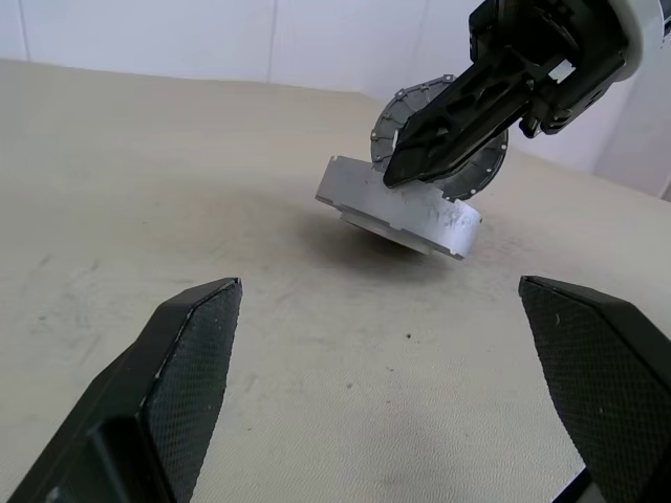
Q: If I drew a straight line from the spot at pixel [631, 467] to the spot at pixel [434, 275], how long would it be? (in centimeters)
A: Somewhere around 18.6 cm.
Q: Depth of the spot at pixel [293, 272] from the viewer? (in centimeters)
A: Depth: 22.2 cm.
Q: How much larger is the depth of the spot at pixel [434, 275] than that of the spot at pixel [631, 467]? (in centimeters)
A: by 18.4 cm
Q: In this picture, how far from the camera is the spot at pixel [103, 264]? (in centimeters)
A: About 19.7 cm.
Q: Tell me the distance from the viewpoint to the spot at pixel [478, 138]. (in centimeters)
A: I'd estimate 17.9 cm.
